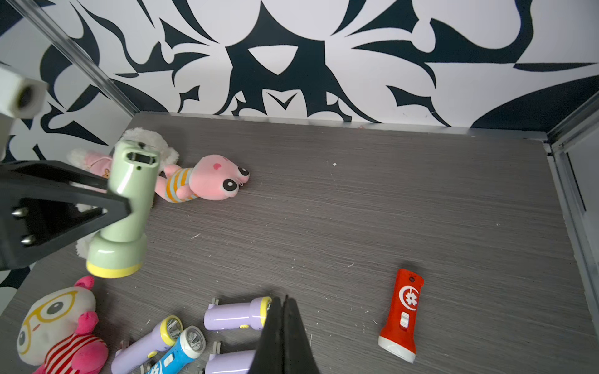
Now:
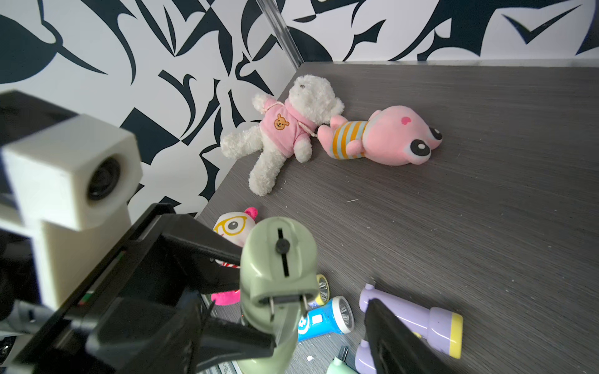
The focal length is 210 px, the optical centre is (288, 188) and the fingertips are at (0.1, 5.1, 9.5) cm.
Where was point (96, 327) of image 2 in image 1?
out of view
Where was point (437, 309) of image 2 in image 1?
[255, 299]
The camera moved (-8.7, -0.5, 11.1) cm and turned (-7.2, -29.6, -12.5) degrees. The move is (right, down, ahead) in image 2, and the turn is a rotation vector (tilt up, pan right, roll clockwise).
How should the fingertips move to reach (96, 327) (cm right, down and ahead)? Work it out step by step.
Match in image 1: out of view, so can't triangulate
Depth by eye ≈ 9.4 cm
Right of the camera ≈ -8.6 cm
Down from the camera ≈ 5.8 cm
Offset = (right, down, depth) − fingertips = (-8.6, 5.8, 9.4) − (0.1, 5.1, 9.5) = (-8.7, 0.7, -0.1) cm
Would closing now pinch that exact spot? no
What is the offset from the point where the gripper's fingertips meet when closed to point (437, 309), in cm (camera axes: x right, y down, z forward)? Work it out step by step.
Match in image 1: (255, 299)
Lens distortion: small
Without the rotation = (255, 299) rotated by (7.2, 29.6, 12.5) degrees = (344, 272)
Disparity in x = 344 − 437 = -93 px
Pixels from centre = 344 − 288 = 56 px
Depth = (focal length × move right − pixels from centre × move ahead) / disparity = (210 × (-8.7) − 56 × 11.1) / (-93) = (-1827 − 621.6) / (-93) = -2448.6 / (-93) = 26.3 cm
Right of the camera ≈ 18.8 cm
Down from the camera ≈ 14.2 cm
Offset = (right, down, depth) − fingertips = (18.8, 14.2, 26.3) − (0.1, 5.1, 9.5) = (18.7, 9.1, 16.8) cm
Would closing now pinch that exact spot? no
